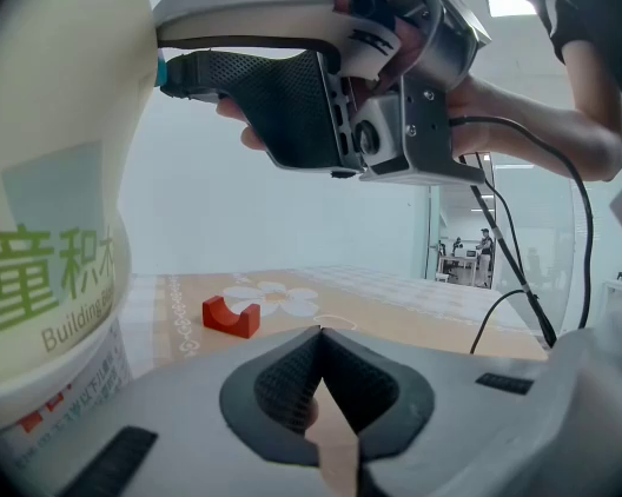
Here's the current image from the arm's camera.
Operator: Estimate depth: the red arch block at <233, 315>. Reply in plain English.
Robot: 20.1 cm.
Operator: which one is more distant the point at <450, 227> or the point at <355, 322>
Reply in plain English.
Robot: I'd go with the point at <450, 227>.
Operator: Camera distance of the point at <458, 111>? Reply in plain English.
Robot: The depth is 8.3 cm.
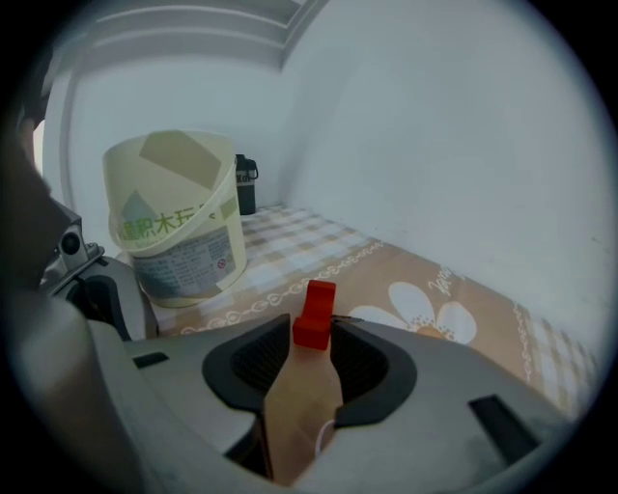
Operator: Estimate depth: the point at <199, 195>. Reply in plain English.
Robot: 11.9 cm.
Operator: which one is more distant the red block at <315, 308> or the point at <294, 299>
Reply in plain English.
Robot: I'd go with the point at <294, 299>.
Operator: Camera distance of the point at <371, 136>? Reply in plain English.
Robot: The depth is 29.0 cm.
